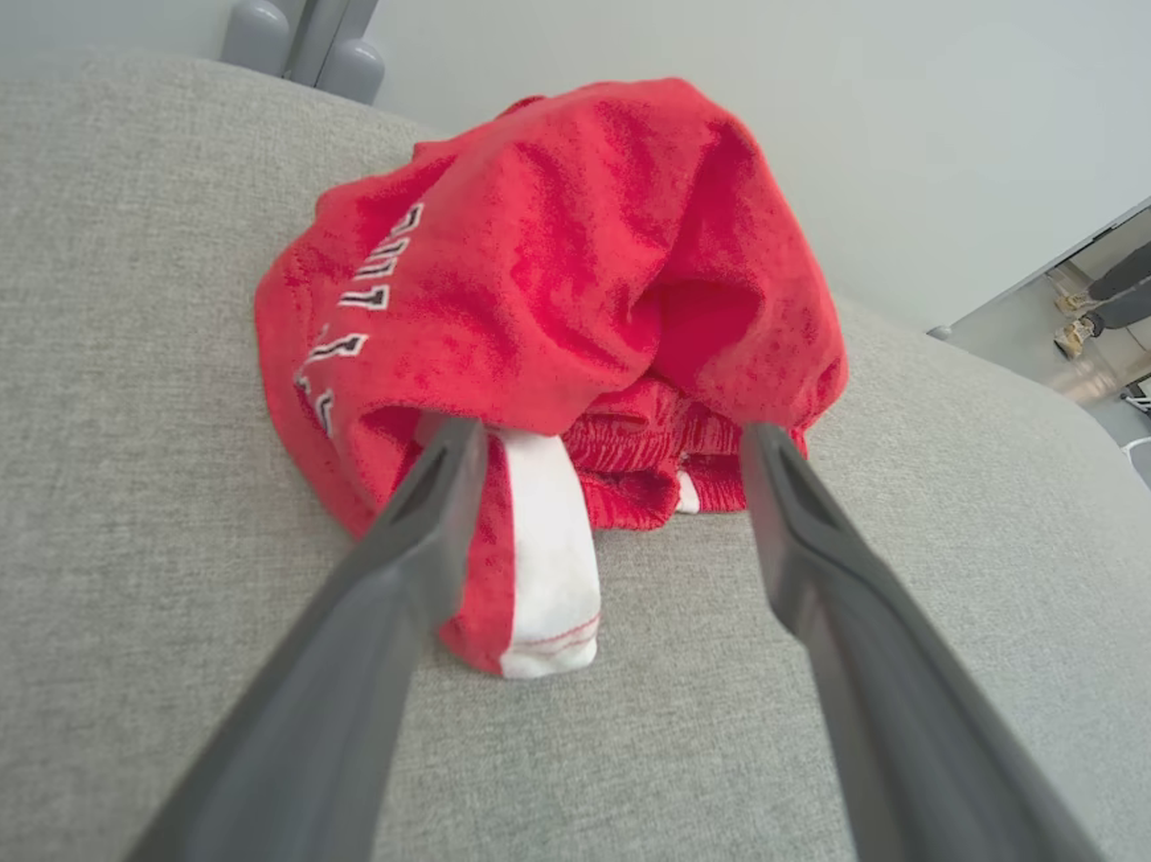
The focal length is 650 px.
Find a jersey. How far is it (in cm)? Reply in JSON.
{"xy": [548, 282], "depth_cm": 13.2}
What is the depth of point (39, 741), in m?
0.113
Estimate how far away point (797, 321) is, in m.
0.173
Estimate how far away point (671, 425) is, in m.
0.186
